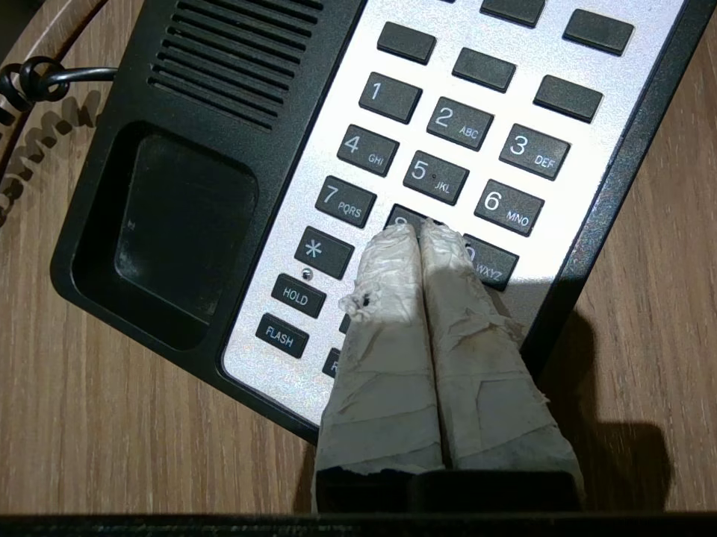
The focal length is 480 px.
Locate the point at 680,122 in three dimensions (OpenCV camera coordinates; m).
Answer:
(0.102, -0.046, 0.147)

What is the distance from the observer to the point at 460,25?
4.59 inches

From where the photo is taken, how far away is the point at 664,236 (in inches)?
5.71

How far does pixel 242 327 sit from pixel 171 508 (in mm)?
82

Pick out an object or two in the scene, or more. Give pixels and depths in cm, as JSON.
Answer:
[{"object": "keypad", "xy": [449, 142], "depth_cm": 11.8}]

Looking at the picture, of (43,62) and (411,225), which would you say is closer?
(411,225)

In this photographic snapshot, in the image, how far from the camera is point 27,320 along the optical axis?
18.7 cm

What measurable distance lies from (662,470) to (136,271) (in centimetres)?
17.1

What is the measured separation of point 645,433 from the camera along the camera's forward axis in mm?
140

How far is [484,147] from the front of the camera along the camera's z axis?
0.116m

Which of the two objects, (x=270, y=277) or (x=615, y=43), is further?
(x=270, y=277)

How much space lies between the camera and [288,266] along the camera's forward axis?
130 millimetres

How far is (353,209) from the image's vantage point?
0.407 ft

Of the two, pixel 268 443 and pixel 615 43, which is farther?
pixel 268 443

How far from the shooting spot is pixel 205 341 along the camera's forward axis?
0.449 feet

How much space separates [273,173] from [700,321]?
0.133m

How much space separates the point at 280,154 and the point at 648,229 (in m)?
0.114

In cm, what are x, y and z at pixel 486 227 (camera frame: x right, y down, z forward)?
(3.1, -1.0, 11.6)
